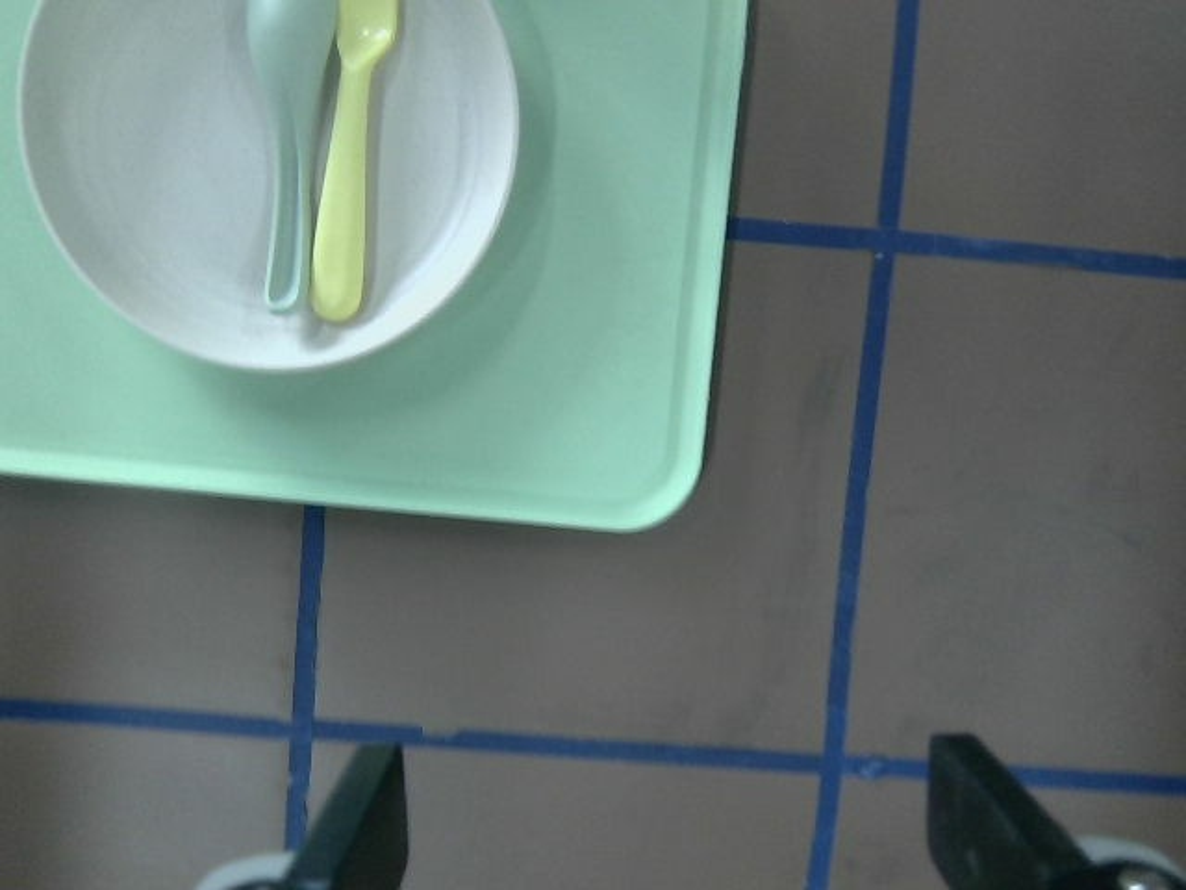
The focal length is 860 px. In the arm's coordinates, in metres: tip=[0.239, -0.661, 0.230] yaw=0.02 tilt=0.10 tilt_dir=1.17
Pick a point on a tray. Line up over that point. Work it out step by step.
Tray: at (593, 371)
Where the gripper would land: (608, 567)
Gap right in the picture ≈ -0.005 m
Gap up in the picture ≈ 0.088 m
Picture right, in the arm's axes = (cos(yaw), sin(yaw)) = (cos(0.02), sin(0.02)) = (1.000, 0.020)
Picture up, in the arm's axes = (-sin(yaw), cos(yaw)) = (-0.020, 1.000)
Move = gap right × picture right + gap up × picture up = -0.005 × (1.000, 0.020) + 0.088 × (-0.020, 1.000) = (-0.007, 0.088) m
New position = tip + move = (0.239, -0.661) + (-0.007, 0.088) = (0.232, -0.573) m
Length of the move = √((-0.007)² + 0.088²) = 0.088 m
Already lined up (within 0.02 m)? 0.088 ≥ 0.02, so no
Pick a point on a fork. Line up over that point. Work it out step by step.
Fork: at (349, 167)
Where the gripper would land: (608, 567)
Gap right in the picture ≈ -0.107 m
Gap up in the picture ≈ 0.175 m
Picture right, in the arm's axes = (cos(yaw), sin(yaw)) = (cos(0.02), sin(0.02)) = (1.000, 0.020)
Picture up, in the arm's axes = (-sin(yaw), cos(yaw)) = (-0.020, 1.000)
Move = gap right × picture right + gap up × picture up = -0.107 × (1.000, 0.020) + 0.175 × (-0.020, 1.000) = (-0.111, 0.173) m
New position = tip + move = (0.239, -0.661) + (-0.111, 0.173) = (0.128, -0.488) m
Length of the move = √((-0.111)² + 0.173²) = 0.206 m
Already lined up (within 0.02 m)? 0.206 ≥ 0.02, so no
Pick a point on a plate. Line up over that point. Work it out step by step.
Plate: at (151, 167)
Where the gripper would land: (608, 567)
Gap right in the picture ≈ -0.192 m
Gap up in the picture ≈ 0.179 m
Picture right, in the arm's axes = (cos(yaw), sin(yaw)) = (cos(0.02), sin(0.02)) = (1.000, 0.020)
Picture up, in the arm's axes = (-sin(yaw), cos(yaw)) = (-0.020, 1.000)
Move = gap right × picture right + gap up × picture up = -0.192 × (1.000, 0.020) + 0.179 × (-0.020, 1.000) = (-0.196, 0.175) m
New position = tip + move = (0.239, -0.661) + (-0.196, 0.175) = (0.043, -0.486) m
Length of the move = √((-0.196)² + 0.175²) = 0.263 m
Already lined up (within 0.02 m)? 0.263 ≥ 0.02, so no
